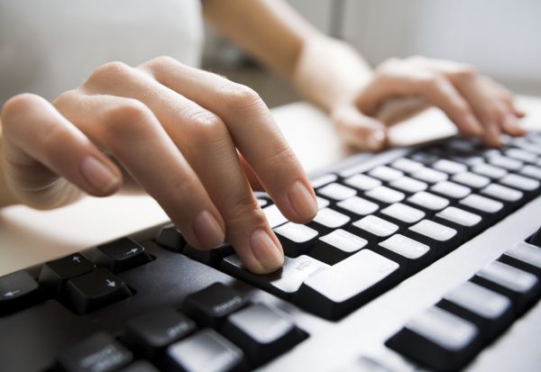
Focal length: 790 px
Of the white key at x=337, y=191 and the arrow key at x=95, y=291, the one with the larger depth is the white key.
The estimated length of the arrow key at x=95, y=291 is 1.7 centimetres.
